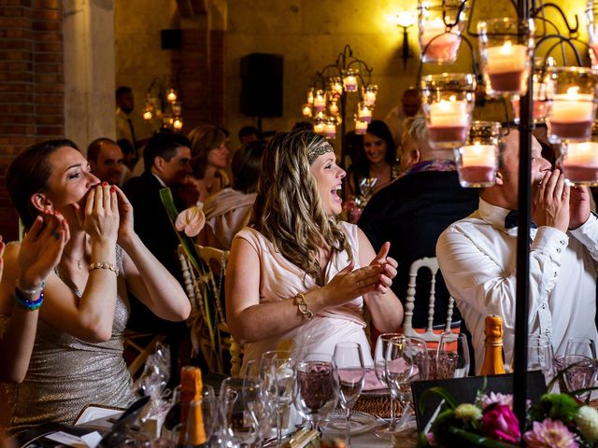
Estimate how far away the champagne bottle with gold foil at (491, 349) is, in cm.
188.5
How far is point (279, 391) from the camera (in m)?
1.671
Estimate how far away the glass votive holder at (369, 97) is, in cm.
765.4
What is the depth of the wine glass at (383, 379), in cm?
181.6
